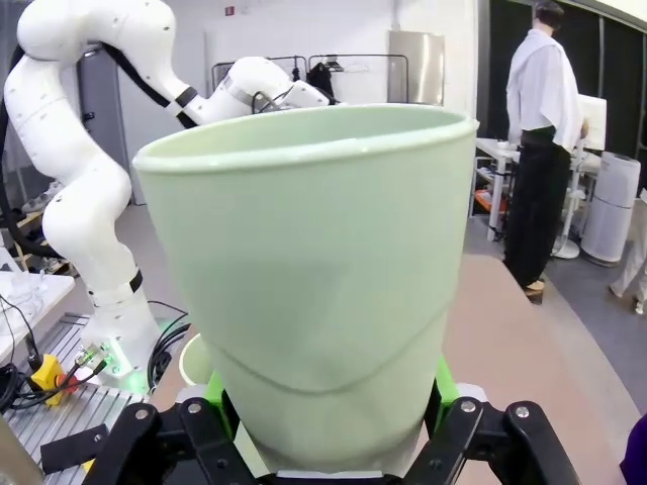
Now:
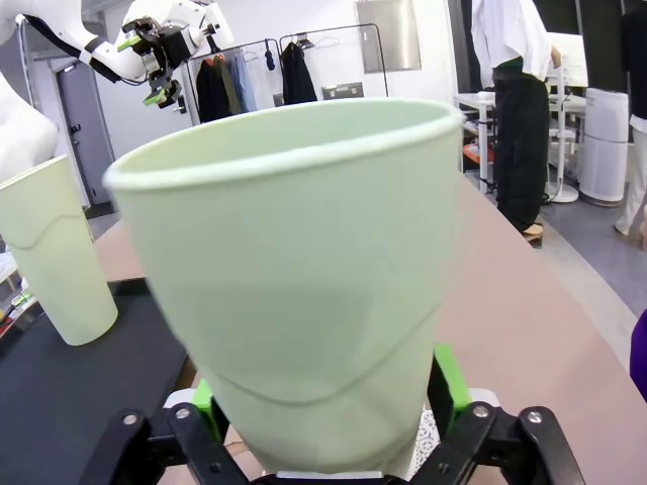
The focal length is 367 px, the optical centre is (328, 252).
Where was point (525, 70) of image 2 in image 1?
[555, 141]
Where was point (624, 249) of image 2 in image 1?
[616, 310]
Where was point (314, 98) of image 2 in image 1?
hidden
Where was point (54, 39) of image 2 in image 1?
[136, 80]
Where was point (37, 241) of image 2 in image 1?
hidden
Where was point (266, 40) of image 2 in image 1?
[295, 57]
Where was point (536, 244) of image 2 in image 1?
[536, 299]
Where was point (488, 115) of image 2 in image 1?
[507, 167]
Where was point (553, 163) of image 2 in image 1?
[562, 220]
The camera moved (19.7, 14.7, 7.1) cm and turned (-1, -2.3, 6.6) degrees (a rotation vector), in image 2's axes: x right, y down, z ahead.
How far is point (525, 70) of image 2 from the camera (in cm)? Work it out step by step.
In image 1: (555, 141)
Lens distortion: too large to triangulate
Depth: about 145.3 cm
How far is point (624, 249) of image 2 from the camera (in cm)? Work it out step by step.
In image 1: (616, 310)
Lens distortion: too large to triangulate
Depth: about 165.8 cm
